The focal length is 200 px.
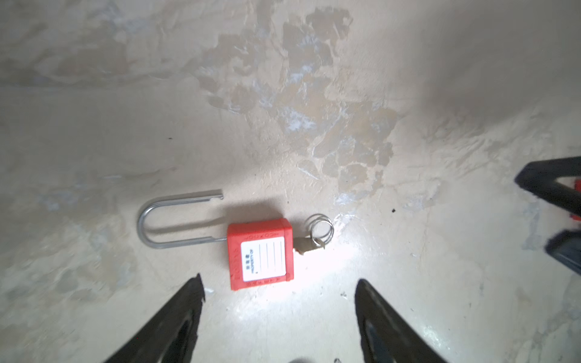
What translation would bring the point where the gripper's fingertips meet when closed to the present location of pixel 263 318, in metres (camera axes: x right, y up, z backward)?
(-0.012, -0.061, -0.075)

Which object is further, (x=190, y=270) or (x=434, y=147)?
(x=434, y=147)

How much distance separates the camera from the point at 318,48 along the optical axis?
0.516ft

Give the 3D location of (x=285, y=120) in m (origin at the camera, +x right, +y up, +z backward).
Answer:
(0.005, 0.040, -0.157)

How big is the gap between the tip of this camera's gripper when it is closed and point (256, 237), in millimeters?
50

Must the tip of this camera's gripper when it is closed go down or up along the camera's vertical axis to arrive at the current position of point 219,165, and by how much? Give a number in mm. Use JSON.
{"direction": "up", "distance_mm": 58}

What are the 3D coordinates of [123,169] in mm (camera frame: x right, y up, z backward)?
(-104, 4, -136)

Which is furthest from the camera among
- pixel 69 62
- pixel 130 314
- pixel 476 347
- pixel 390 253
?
pixel 476 347

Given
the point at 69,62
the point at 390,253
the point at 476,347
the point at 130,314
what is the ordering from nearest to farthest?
the point at 69,62
the point at 130,314
the point at 390,253
the point at 476,347

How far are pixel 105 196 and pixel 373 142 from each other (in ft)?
0.670

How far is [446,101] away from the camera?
0.188 meters

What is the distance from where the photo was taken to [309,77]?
15.8cm

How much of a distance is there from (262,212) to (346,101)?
0.108 m

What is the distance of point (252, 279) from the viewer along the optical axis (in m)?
0.143

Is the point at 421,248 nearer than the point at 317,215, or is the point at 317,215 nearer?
the point at 317,215

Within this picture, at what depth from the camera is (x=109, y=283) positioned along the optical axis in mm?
140

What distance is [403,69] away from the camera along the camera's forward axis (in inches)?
6.89

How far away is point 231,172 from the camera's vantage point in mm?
152

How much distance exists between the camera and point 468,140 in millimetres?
198

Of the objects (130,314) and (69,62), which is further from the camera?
(130,314)

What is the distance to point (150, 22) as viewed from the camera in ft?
0.433

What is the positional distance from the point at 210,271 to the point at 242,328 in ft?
0.177

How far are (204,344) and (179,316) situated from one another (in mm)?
116

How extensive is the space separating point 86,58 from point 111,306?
15.5 cm

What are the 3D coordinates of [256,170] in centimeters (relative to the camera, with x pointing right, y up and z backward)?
(-1.8, 0.3, -15.6)

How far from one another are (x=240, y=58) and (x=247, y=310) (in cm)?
18.2

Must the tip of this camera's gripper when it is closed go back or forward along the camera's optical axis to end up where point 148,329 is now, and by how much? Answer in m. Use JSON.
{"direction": "back", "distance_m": 0.028}
